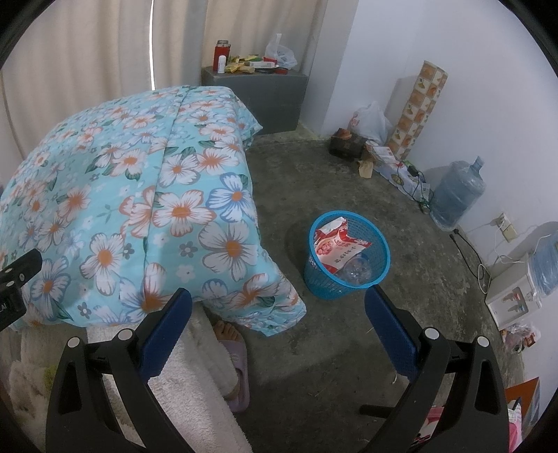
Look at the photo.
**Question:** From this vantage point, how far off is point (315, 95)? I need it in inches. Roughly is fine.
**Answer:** 50

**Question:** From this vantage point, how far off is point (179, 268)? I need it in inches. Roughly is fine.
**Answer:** 8

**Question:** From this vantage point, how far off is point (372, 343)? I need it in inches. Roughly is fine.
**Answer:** 26

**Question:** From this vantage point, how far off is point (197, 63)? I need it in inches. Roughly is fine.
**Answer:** 35

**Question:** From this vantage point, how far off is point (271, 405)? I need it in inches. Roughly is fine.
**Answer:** 20

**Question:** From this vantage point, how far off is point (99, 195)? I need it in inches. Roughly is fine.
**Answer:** 8

